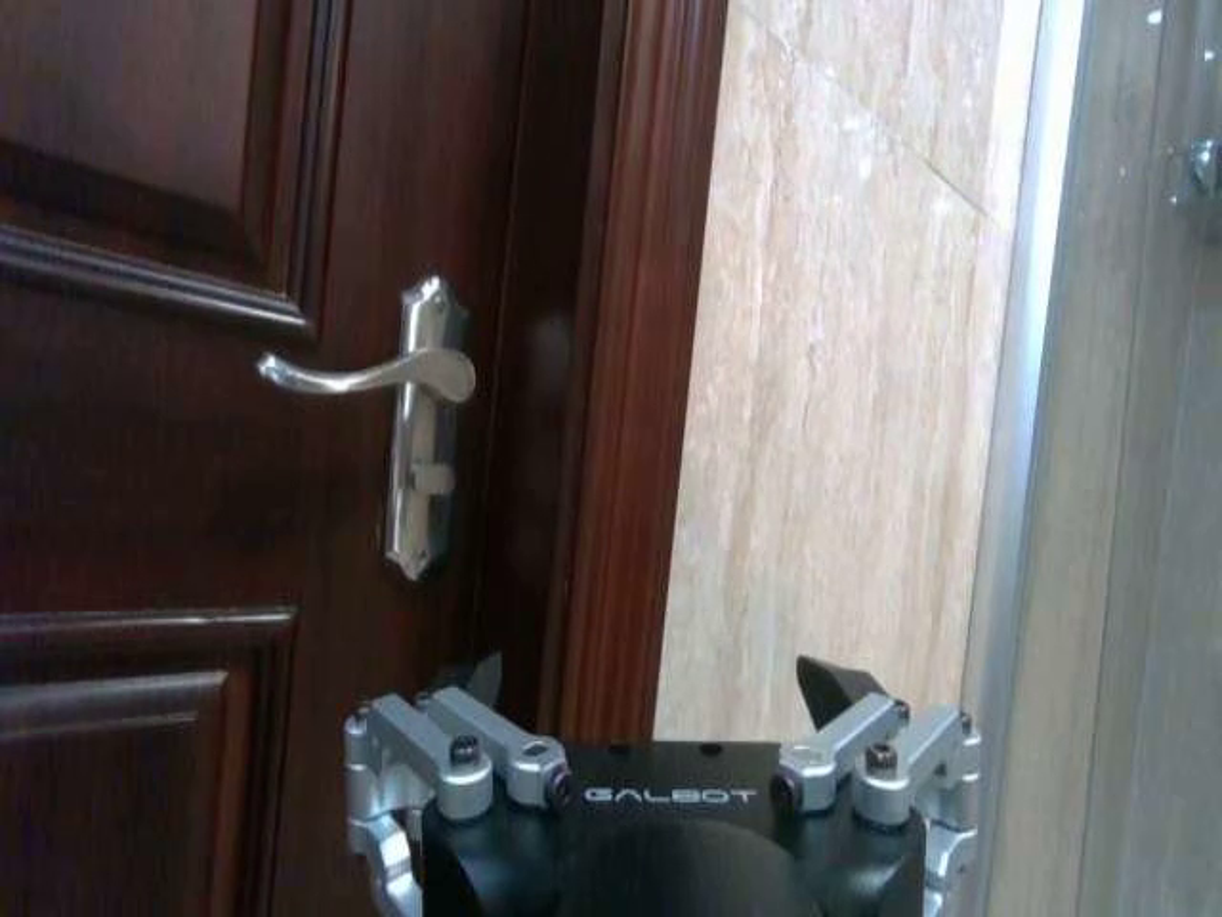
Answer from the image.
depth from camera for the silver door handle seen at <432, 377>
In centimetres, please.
36.9 centimeters.

